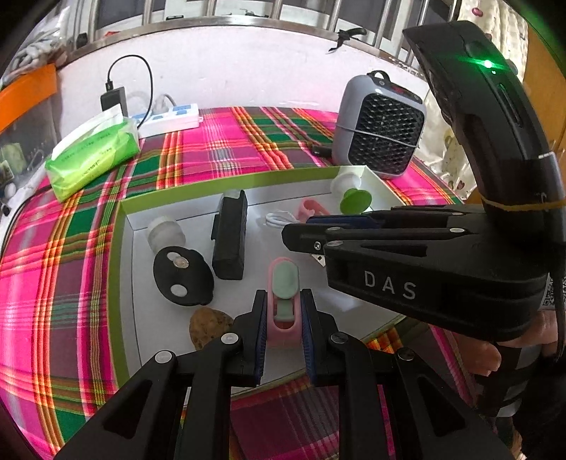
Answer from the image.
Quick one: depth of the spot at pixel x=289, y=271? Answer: 11.8cm.
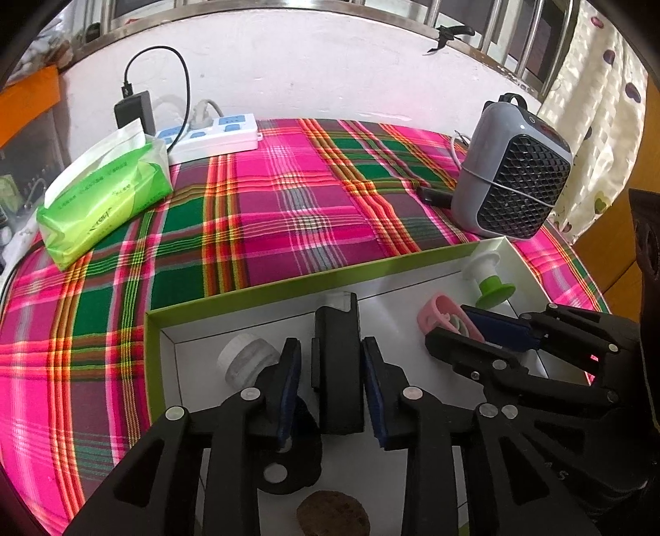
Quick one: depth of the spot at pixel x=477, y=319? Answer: 13.3cm.
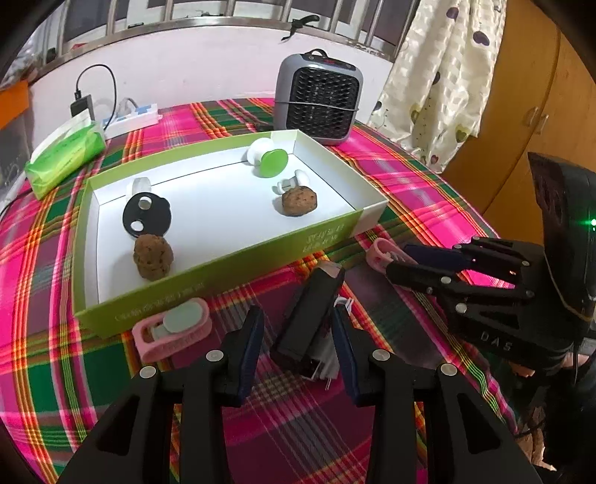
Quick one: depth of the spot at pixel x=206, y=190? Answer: 19.9cm.
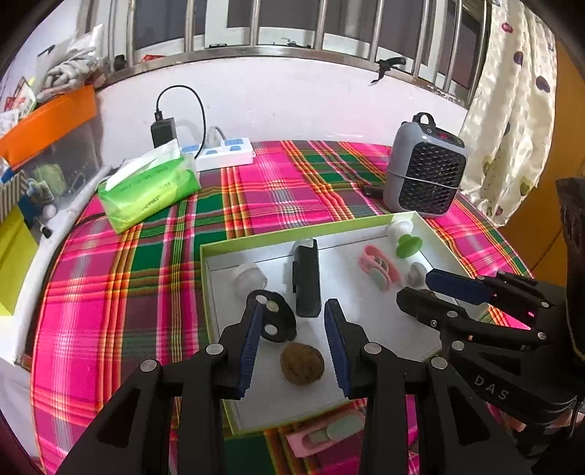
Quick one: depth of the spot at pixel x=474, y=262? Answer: 24.2cm.
